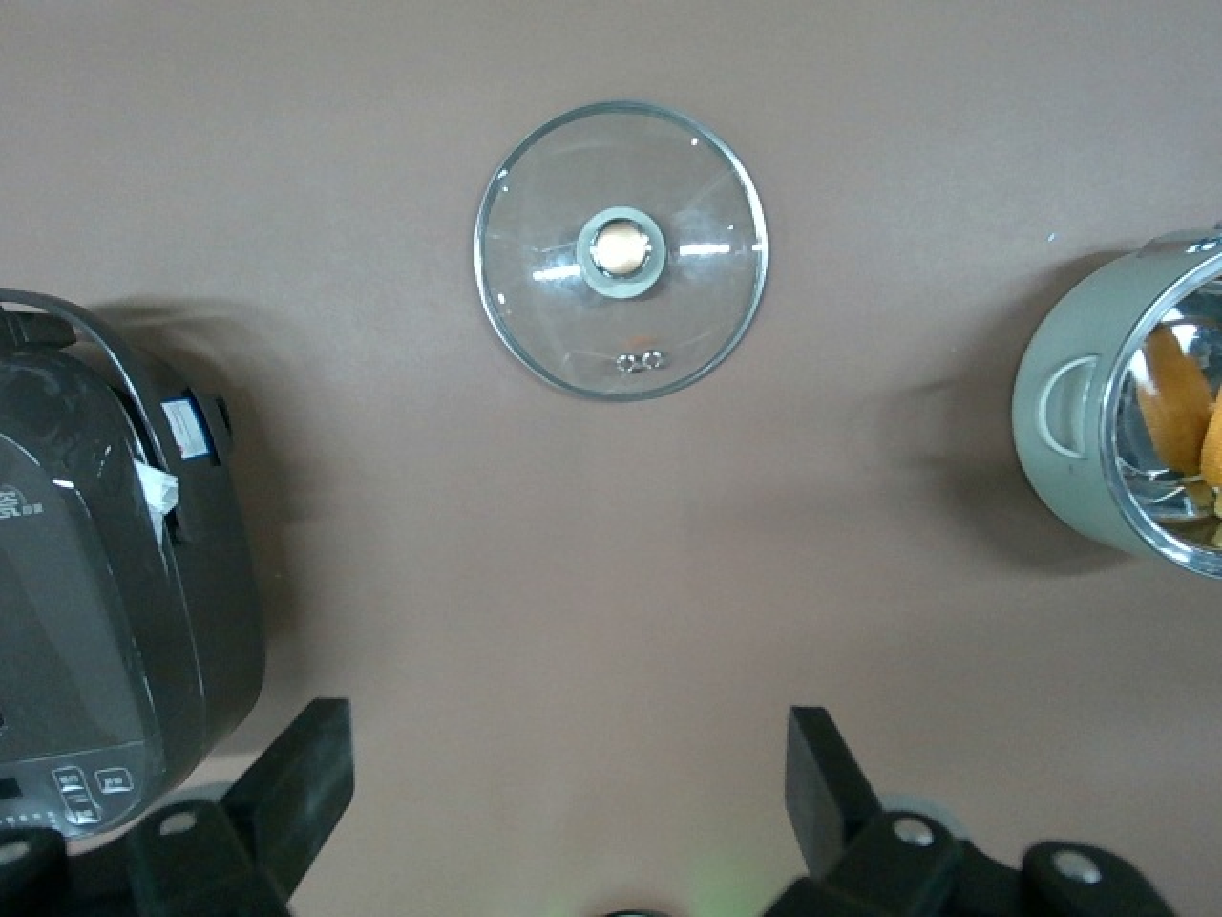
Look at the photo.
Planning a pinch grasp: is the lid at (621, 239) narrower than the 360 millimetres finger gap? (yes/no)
Yes.
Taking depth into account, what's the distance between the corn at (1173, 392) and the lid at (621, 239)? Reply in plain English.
That's roughly 438 millimetres.
